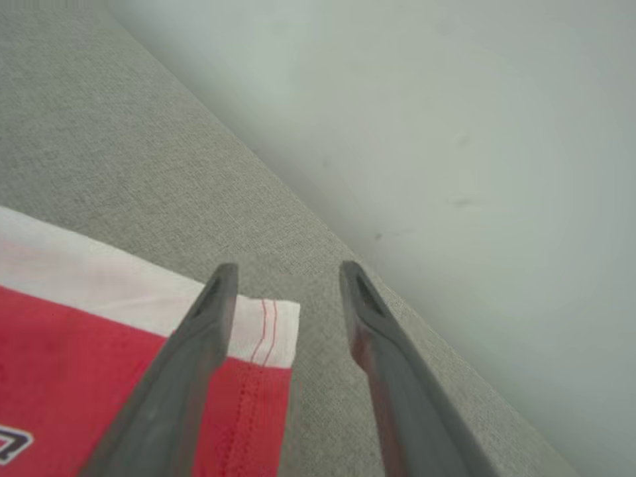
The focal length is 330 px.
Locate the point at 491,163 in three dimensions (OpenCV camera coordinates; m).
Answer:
(0.122, -0.052, 0.239)

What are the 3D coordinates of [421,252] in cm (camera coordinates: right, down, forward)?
(9.5, 1.4, 30.7)

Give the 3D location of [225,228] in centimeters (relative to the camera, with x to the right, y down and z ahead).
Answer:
(-4.7, -0.5, 16.3)

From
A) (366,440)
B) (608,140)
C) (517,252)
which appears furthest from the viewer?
(517,252)

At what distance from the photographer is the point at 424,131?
258 millimetres

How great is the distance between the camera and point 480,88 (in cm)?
22.3

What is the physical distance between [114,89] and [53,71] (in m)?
0.03

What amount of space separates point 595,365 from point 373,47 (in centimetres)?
29.8

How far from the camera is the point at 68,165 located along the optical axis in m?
0.15

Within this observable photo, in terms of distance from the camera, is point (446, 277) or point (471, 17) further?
point (446, 277)

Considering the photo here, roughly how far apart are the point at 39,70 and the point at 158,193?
0.11 metres

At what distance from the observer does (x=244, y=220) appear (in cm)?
17.1

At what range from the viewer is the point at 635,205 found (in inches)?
7.82

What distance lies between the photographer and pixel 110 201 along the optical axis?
0.15 m

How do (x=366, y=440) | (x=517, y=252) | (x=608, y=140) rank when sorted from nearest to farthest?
(x=366, y=440) → (x=608, y=140) → (x=517, y=252)

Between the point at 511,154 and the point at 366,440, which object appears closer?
the point at 366,440

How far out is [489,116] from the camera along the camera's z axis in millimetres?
227

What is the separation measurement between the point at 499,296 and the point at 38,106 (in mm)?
342

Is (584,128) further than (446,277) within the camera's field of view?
No

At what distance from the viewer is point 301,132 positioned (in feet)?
1.05

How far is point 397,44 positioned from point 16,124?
235 millimetres

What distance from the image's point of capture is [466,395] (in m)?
0.16

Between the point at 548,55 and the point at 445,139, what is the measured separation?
74 mm
